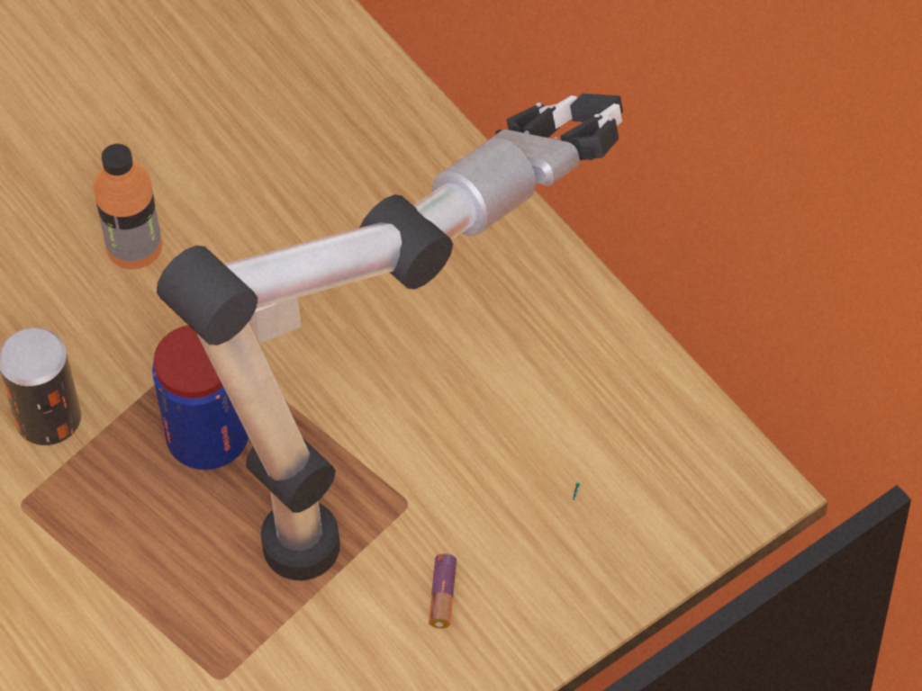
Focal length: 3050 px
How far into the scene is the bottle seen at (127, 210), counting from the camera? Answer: The camera is 303 cm from the bottle seen at (127, 210).
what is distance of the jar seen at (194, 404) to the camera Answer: Its depth is about 288 cm.
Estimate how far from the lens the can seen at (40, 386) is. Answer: Its depth is about 291 cm.
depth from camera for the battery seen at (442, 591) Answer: 289 cm.
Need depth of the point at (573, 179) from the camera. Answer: Roughly 396 cm from the viewpoint.
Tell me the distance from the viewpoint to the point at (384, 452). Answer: 300 cm from the camera.
